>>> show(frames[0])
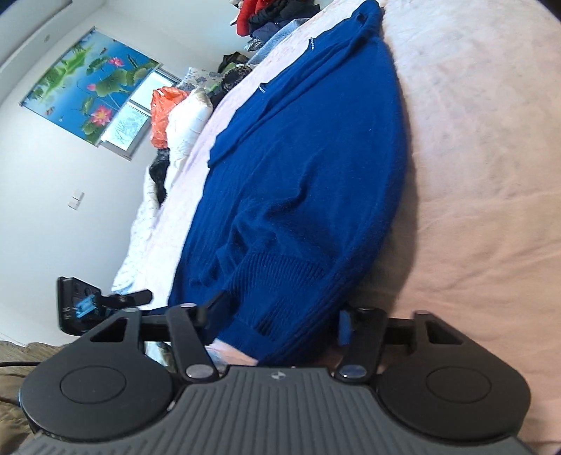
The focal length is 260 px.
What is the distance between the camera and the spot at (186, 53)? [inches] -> ~96.6 inches
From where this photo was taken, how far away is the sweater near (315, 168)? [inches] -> ~8.9 inches
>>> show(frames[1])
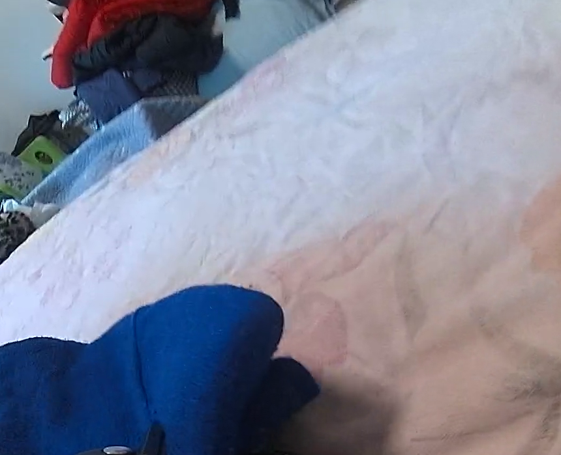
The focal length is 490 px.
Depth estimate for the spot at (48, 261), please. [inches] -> ~19.5 inches
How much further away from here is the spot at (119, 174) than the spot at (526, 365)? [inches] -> ~17.1 inches
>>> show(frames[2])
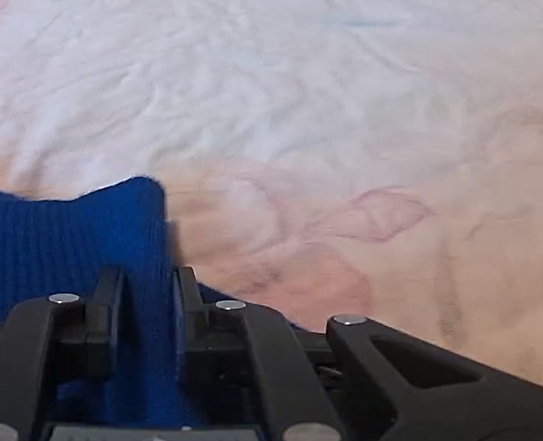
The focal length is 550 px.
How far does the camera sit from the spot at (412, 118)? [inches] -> ~9.2 inches
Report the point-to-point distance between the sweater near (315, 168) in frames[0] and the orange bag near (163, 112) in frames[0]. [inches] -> ~54.1 inches
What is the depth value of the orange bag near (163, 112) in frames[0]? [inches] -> ~49.2 inches
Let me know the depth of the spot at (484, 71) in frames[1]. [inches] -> ~9.0 inches
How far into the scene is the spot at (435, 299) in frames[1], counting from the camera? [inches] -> ~6.1 inches
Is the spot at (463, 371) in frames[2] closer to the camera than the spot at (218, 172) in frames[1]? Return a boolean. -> true
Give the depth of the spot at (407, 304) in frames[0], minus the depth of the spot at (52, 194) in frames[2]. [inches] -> -2.7 inches
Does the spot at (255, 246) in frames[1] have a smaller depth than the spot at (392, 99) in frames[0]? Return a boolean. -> false
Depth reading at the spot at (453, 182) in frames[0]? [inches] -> ~5.0 inches
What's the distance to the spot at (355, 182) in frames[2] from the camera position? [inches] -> ~8.2 inches
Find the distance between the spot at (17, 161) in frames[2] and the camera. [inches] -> ~7.9 inches
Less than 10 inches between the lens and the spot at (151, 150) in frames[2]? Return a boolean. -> true
